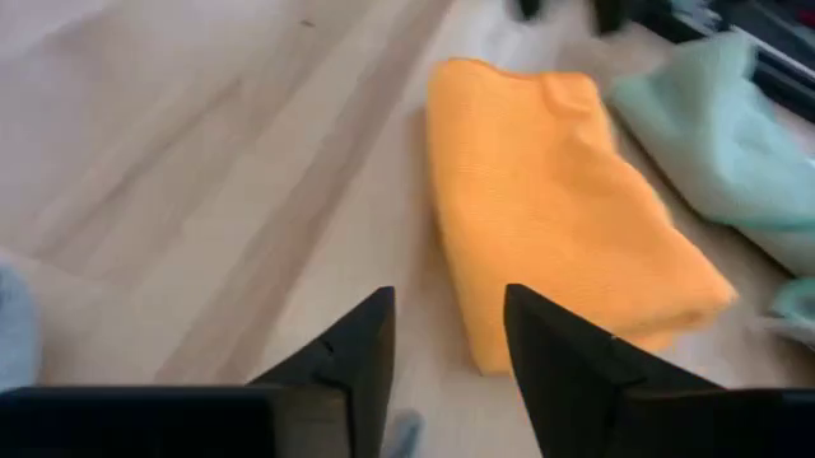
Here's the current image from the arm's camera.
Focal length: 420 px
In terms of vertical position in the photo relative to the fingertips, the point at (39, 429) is further down.
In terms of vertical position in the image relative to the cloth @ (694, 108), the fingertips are further down.
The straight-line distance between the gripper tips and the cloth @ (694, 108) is 253 millimeters.
